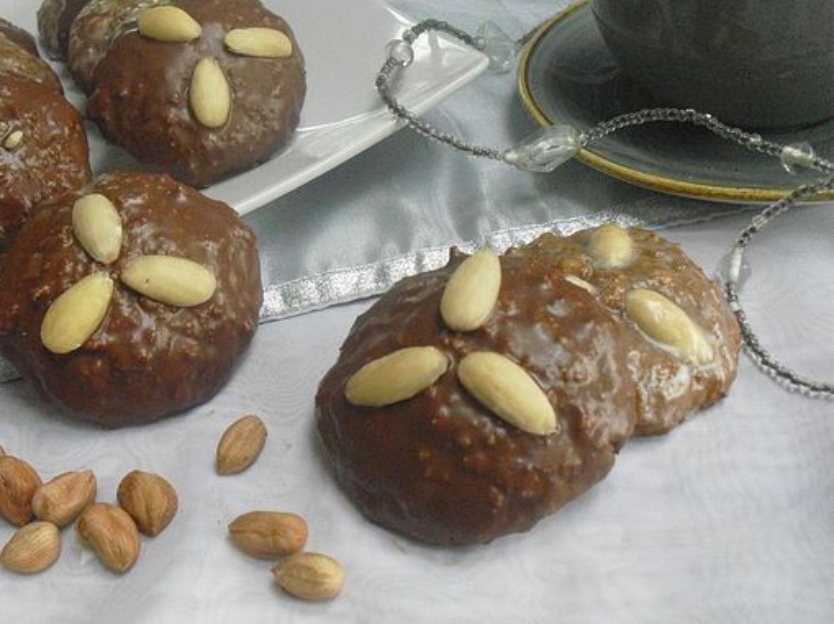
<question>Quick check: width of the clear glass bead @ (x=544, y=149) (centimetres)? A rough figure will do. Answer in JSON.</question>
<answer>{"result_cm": 1}</answer>
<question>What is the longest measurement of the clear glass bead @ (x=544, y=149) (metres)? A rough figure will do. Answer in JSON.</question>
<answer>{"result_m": 0.02}</answer>
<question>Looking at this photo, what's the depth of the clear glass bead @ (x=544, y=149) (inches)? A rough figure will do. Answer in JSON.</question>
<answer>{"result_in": 18}</answer>
